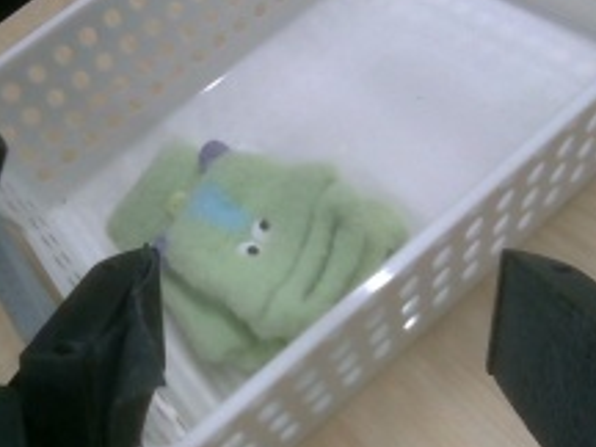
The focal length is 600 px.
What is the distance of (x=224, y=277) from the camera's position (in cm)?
22.3

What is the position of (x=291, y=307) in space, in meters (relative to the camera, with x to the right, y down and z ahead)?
(-0.003, 0.030, 0.210)

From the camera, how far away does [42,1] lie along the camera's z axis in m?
0.44

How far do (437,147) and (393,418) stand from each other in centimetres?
13.0

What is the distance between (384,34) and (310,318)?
0.630 feet

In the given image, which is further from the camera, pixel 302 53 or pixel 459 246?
pixel 302 53

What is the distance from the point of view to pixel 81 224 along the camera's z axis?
31.4 cm

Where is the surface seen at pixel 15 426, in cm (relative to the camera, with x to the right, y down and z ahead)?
(-3.0, 2.1, 6.1)

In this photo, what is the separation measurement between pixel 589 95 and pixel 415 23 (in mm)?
169

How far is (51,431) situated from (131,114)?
0.28 metres

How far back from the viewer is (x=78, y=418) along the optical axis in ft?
0.22

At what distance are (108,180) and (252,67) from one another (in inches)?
4.12

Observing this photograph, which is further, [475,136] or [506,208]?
[475,136]

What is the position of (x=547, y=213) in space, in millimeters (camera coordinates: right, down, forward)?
(99, -4, 244)

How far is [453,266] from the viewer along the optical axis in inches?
8.18

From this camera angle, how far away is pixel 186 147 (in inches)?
10.67

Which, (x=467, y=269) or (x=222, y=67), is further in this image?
(x=222, y=67)

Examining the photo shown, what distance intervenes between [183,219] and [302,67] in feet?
0.46

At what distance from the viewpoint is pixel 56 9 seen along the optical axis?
434 mm

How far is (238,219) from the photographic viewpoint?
0.24m

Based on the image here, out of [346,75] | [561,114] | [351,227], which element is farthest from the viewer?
[346,75]

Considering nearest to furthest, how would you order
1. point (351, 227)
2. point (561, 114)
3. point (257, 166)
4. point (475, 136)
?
point (561, 114) → point (351, 227) → point (257, 166) → point (475, 136)

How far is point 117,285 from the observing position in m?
0.08
